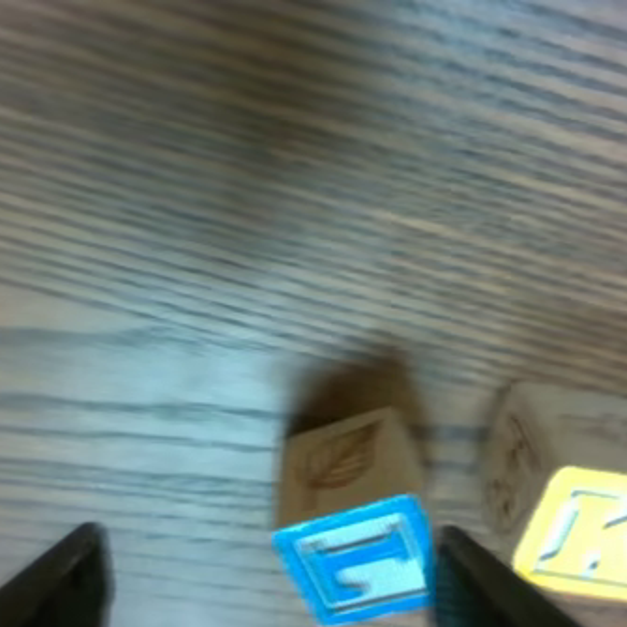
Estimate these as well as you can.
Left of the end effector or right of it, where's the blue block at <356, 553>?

right

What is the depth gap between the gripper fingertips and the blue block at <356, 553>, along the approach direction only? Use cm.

1.8

